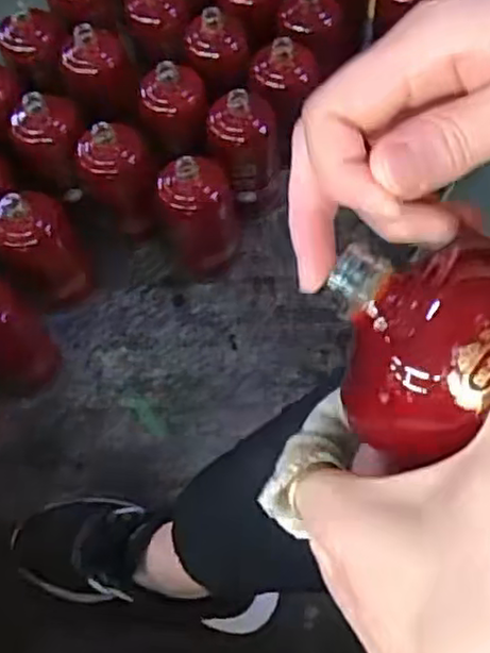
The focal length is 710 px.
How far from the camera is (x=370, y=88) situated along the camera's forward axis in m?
0.208

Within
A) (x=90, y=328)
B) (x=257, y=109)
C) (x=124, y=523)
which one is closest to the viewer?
(x=124, y=523)

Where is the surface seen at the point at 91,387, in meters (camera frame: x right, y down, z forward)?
(-0.181, 0.071, 0.847)

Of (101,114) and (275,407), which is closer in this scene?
(275,407)

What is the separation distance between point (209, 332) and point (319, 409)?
597 millimetres

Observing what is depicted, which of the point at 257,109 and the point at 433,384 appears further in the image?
the point at 257,109

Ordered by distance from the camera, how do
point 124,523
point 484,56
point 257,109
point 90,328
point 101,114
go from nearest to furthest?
1. point 484,56
2. point 124,523
3. point 257,109
4. point 90,328
5. point 101,114

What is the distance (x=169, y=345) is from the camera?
86.7cm

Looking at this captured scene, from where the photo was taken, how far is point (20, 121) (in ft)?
2.662

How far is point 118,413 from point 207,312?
0.526ft

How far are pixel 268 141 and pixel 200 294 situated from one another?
20.6 cm

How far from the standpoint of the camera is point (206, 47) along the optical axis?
33.36 inches

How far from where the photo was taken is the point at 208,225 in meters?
0.894

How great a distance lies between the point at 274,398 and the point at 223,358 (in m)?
0.084

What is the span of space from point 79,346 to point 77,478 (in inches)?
6.19

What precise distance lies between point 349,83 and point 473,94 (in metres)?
0.038

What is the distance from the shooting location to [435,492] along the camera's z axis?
196mm

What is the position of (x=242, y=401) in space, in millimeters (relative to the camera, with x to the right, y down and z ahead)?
(-2, 85, 818)

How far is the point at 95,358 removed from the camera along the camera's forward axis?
2.821 ft

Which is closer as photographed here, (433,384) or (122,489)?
(433,384)

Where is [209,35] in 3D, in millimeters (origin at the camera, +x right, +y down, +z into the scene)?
(-43, -351, 831)

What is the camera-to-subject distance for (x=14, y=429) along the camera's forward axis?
81.4 centimetres

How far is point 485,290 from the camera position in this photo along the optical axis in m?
0.218
